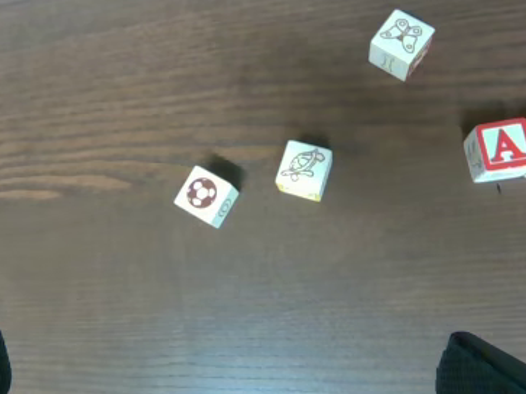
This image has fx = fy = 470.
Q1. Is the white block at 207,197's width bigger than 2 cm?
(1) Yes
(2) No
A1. 1

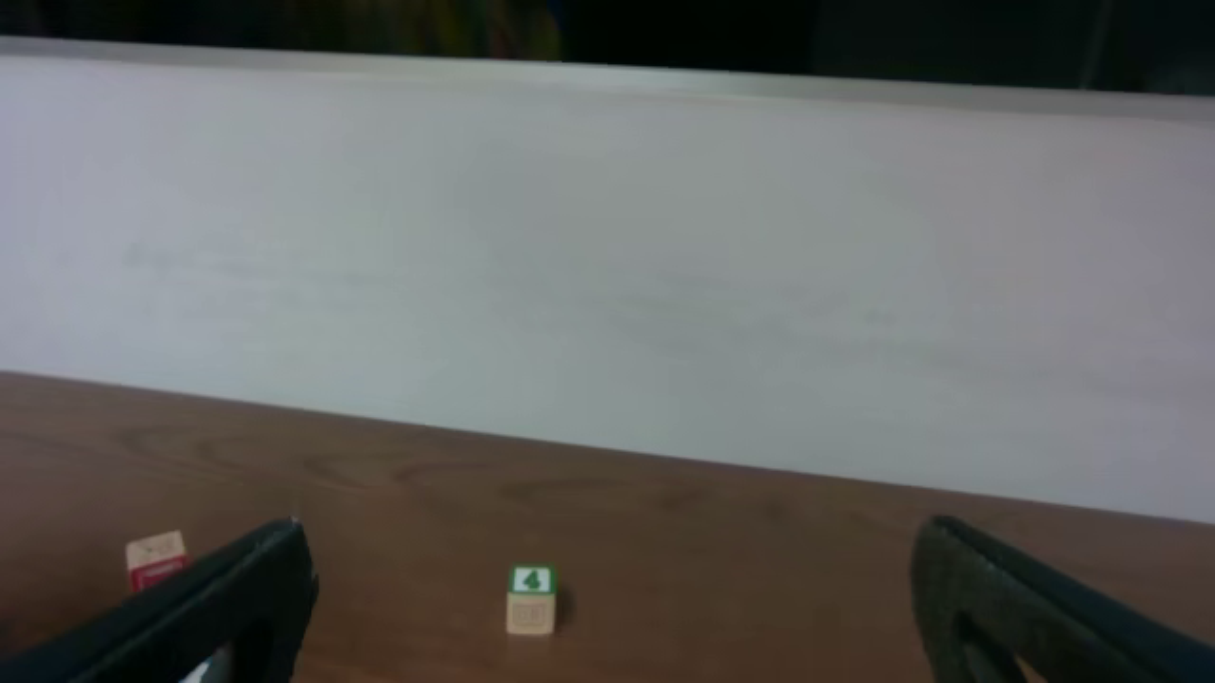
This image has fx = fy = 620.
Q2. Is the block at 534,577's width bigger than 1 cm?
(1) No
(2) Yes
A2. 2

